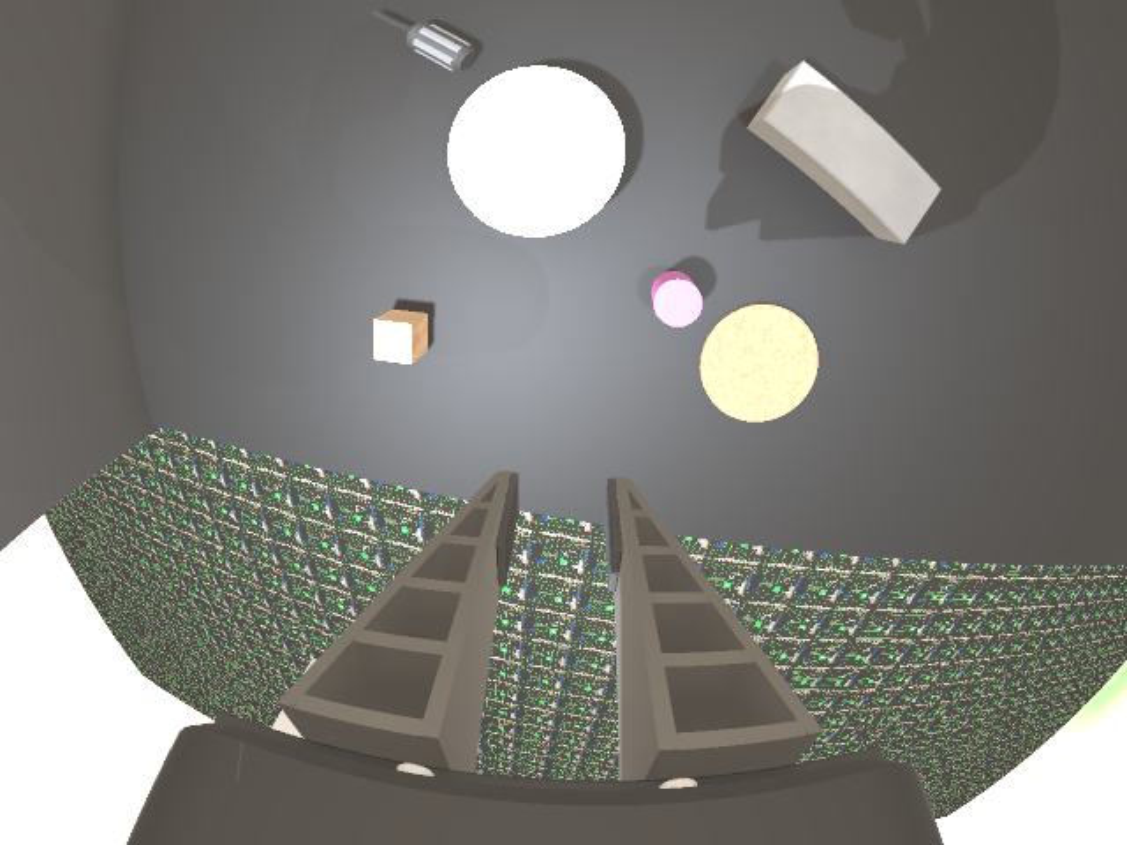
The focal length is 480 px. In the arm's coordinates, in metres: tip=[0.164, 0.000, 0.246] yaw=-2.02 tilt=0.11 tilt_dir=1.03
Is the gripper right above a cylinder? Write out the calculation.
Cylinder: at (677, 300)
Going straight down, the gripper lands at: (605, 315)
Error right in the picture ≈ 0.045 m
Error up in the picture ≈ 0.023 m
Picture right, in the arm's axes = (cos(yaw), sin(yaw)) = (cos(-2.02), sin(-2.02)) = (-0.434, -0.901)
Picture up, in the arm's axes = (-sin(yaw), cos(yaw)) = (0.901, -0.434)
Move = error right × picture right + error up × picture up = 0.045 × (-0.434, -0.901) + 0.023 × (0.901, -0.434) = (0.001, -0.051) m
Target = tip + move = (0.164, 0.000) + (0.001, -0.051) = (0.165, -0.051) m
Length of the move = √(0.001² + (-0.051)²) = 0.051 m
Lined up (within 0.02 m)? 0.051 ≥ 0.02, so no
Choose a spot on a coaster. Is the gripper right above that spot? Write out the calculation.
Coaster: at (758, 361)
Going straight down, the gripper lands at: (605, 315)
Error right in the picture ≈ 0.111 m
Error up in the picture ≈ -0.021 m
Picture right, in the arm's axes = (cos(yaw), sin(yaw)) = (cos(-2.02), sin(-2.02)) = (-0.434, -0.901)
Picture up, in the arm's axes = (-sin(yaw), cos(yaw)) = (0.901, -0.434)
Move = error right × picture right + error up × picture up = 0.111 × (-0.434, -0.901) + (-0.021) × (0.901, -0.434) = (-0.067, -0.091) m
Target = tip + move = (0.164, 0.000) + (-0.067, -0.091) = (0.097, -0.091) m
Length of the move = √((-0.067)² + (-0.091)²) = 0.113 m
Lined up (within 0.02 m)? 0.113 ≥ 0.02, so no
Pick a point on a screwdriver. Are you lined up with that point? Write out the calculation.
Screwdriver: at (435, 44)
Going straight down, the gripper lands at: (605, 315)
Error right in the picture ≈ -0.118 m
Error up in the picture ≈ 0.186 m
Picture right, in the arm's axes = (cos(yaw), sin(yaw)) = (cos(-2.02), sin(-2.02)) = (-0.434, -0.901)
Picture up, in the arm's axes = (-sin(yaw), cos(yaw)) = (0.901, -0.434)
Move = error right × picture right + error up × picture up = -0.118 × (-0.434, -0.901) + 0.186 × (0.901, -0.434) = (0.219, 0.026) m
Target = tip + move = (0.164, 0.000) + (0.219, 0.026) = (0.383, 0.026) m
Length of the move = √(0.219² + 0.026²) = 0.221 m
Lined up (within 0.02 m)? 0.221 ≥ 0.02, so no
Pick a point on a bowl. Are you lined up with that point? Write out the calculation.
Bowl: at (536, 152)
Going straight down, the gripper lands at: (605, 315)
Error right in the picture ≈ -0.052 m
Error up in the picture ≈ 0.109 m
Picture right, in the arm's axes = (cos(yaw), sin(yaw)) = (cos(-2.02), sin(-2.02)) = (-0.434, -0.901)
Picture up, in the arm's axes = (-sin(yaw), cos(yaw)) = (0.901, -0.434)
Move = error right × picture right + error up × picture up = -0.052 × (-0.434, -0.901) + 0.109 × (0.901, -0.434) = (0.121, 0.000) m
Target = tip + move = (0.164, 0.000) + (0.121, 0.000) = (0.285, 0.000) m
Length of the move = √(0.121² + 0.000²) = 0.121 m
Lined up (within 0.02 m)? 0.121 ≥ 0.02, so no
